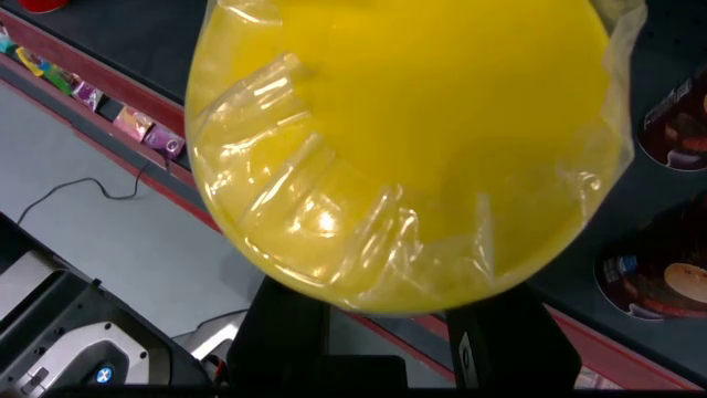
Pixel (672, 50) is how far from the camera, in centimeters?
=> Looks like 35.3 centimeters.
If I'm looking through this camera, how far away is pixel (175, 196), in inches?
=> 51.1 inches, roughly.
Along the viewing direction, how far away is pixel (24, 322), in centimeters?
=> It's 42.3 centimeters away.
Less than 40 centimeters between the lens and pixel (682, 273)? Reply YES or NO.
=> YES
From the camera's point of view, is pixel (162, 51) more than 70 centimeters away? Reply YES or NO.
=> NO
